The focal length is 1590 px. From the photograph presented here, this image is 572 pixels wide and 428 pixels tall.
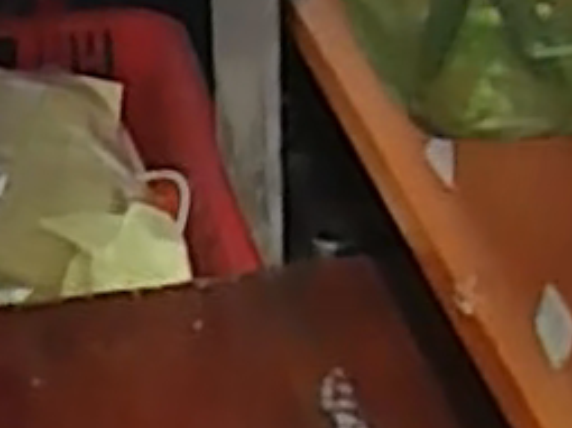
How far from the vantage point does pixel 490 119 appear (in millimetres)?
409

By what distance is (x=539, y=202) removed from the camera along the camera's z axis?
571mm

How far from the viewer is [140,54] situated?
3.825ft

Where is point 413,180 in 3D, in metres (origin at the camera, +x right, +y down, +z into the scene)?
(0.051, -0.014, 0.653)

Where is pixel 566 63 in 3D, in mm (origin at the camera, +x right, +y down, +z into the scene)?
(66, -36, 390)

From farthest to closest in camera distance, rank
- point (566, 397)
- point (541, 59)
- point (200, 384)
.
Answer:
point (200, 384) → point (566, 397) → point (541, 59)

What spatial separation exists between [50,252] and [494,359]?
0.521 meters

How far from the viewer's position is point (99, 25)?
1.192 meters

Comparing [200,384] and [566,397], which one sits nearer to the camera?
[566,397]

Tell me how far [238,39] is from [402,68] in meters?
1.007

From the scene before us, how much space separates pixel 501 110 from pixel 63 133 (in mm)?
697

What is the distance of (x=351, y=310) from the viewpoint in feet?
2.619

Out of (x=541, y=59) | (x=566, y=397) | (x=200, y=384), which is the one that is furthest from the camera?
(x=200, y=384)

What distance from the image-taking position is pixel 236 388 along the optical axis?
29.92 inches

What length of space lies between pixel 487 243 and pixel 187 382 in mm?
226

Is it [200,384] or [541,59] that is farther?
[200,384]

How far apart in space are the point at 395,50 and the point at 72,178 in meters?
0.674

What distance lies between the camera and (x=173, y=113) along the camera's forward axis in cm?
118.6

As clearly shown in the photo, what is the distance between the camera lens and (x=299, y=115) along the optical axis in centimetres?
95.1

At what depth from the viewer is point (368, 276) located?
81.8 cm

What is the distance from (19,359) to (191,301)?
96 mm

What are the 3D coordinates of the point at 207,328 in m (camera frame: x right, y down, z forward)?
(-0.039, 0.057, 0.801)
